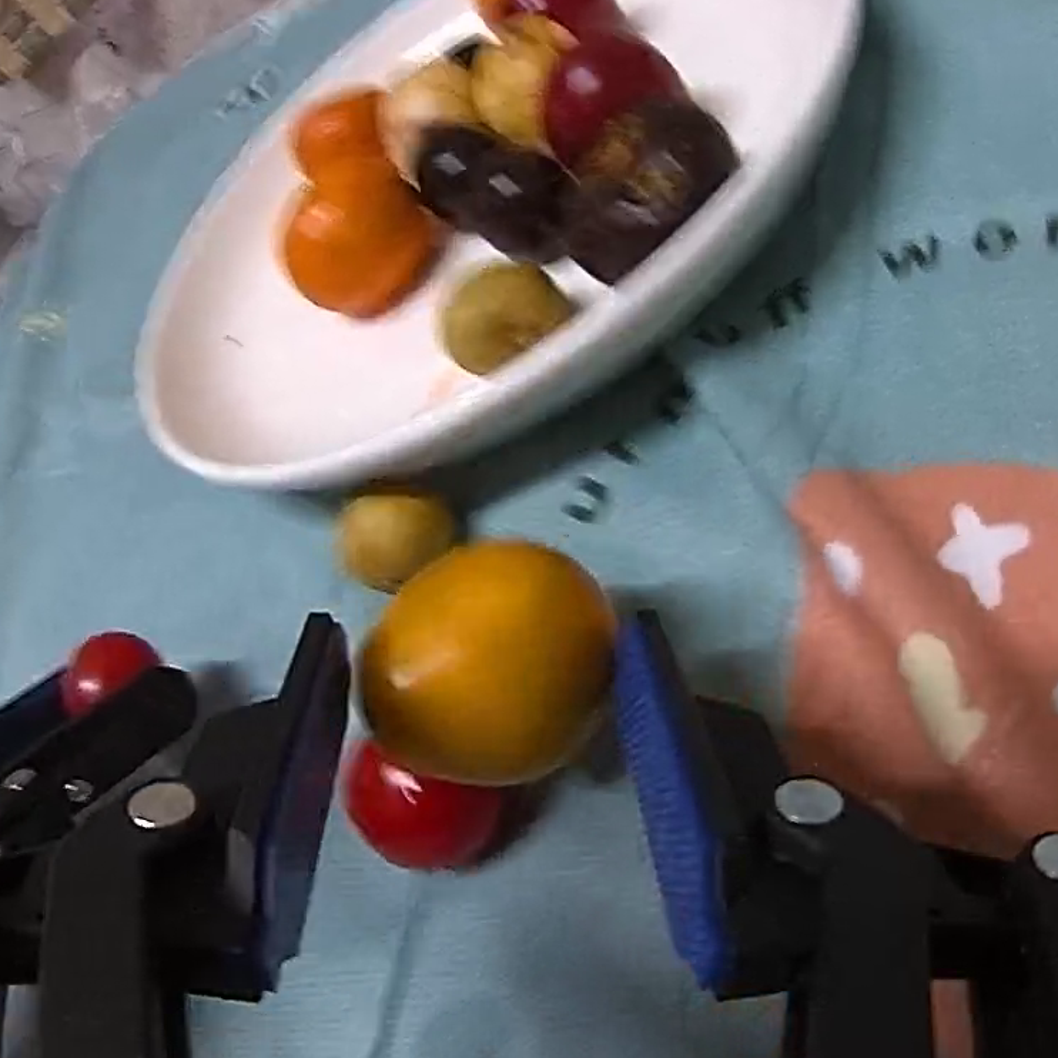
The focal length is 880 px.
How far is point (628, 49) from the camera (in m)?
0.204
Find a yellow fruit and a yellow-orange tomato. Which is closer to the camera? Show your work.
Yellow fruit: at (488, 666), depth ~ 11.1 cm
Yellow-orange tomato: at (361, 234), depth ~ 24.2 cm
Compare the depths: 11.1 < 24.2
Closer: yellow fruit
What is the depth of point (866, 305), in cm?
16.7
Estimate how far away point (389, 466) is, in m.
0.183
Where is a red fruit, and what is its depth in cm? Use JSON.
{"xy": [608, 74], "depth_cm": 20.3}
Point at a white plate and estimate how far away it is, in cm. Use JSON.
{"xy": [258, 389], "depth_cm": 27.5}
